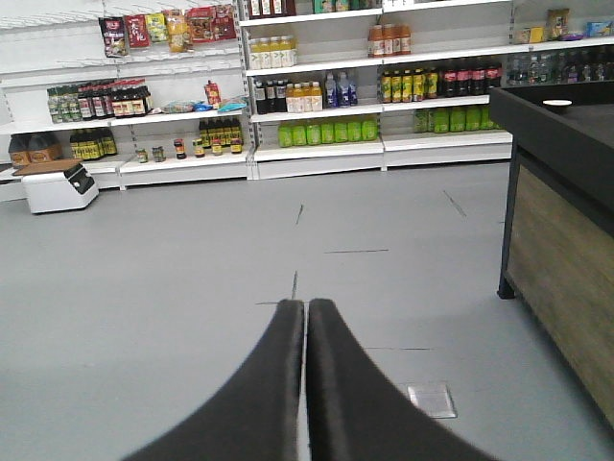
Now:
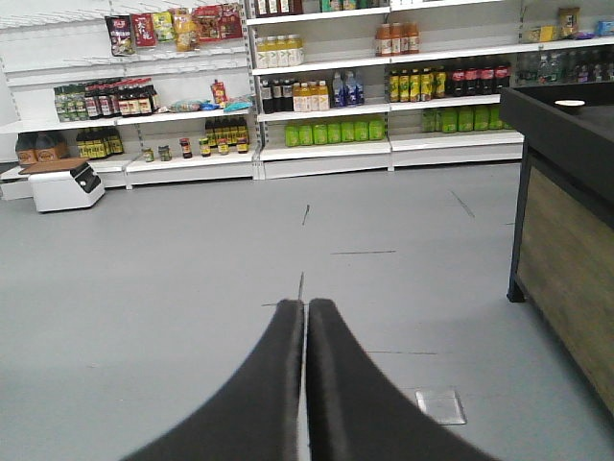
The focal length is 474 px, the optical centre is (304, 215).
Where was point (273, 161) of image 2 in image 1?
[267, 162]
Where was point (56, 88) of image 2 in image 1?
[49, 90]
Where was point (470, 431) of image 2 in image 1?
[461, 425]
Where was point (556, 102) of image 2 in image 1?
[544, 102]
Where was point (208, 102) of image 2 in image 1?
[202, 103]
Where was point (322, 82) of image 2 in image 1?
[315, 83]
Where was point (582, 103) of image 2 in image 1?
[569, 102]
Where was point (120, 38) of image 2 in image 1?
[113, 40]
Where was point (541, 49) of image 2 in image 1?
[531, 50]
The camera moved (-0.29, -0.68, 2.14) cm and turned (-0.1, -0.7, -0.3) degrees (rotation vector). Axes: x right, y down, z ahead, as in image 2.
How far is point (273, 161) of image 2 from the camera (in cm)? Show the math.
In image 1: (267, 162)
Lens distortion: small
Without the rotation = (267, 162) rotated by (0.1, 0.7, 0.3) degrees = (273, 161)
Disparity in x = 273 − 273 = 0 px, too small to triangulate
Depth by eye ≈ 327.2 cm
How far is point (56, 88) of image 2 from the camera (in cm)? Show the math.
In image 1: (49, 90)
Lens distortion: small
Without the rotation = (49, 90) rotated by (0.1, 0.7, 0.3) degrees = (57, 89)
Disparity in x = 57 − 56 = 1 px, too small to triangulate
Depth by eye ≈ 336.4 cm
